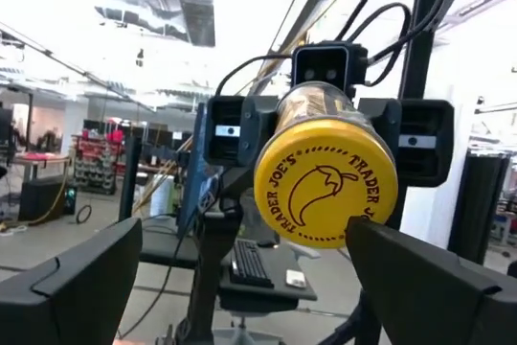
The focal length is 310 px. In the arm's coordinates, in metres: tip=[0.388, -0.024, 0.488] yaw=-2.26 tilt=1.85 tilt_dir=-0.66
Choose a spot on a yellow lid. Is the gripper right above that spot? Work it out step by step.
Yellow lid: at (324, 191)
Spot straight below the gripper: (245, 229)
Offset right in the picture ≈ 0.024 m
Offset up in the picture ≈ -0.005 m (measured in the arm's xy plane; from this camera angle, the point appears above the landing spot)
Picture right, in the arm's axes = (cos(yaw), sin(yaw)) = (cos(-2.26), sin(-2.26)) = (-0.636, -0.772)
Picture up, in the arm's axes = (-sin(yaw), cos(yaw)) = (0.772, -0.636)
Move = offset right × picture right + offset up × picture up = 0.024 × (-0.636, -0.772) + (-0.005) × (0.772, -0.636) = (-0.019, -0.015) m
New position = tip + move = (0.388, -0.024) + (-0.019, -0.015) = (0.369, -0.039) m
Length of the move = √((-0.019)² + (-0.015)²) = 0.024 m
Lined up (within 0.02 m)? 0.024 ≥ 0.02, so no
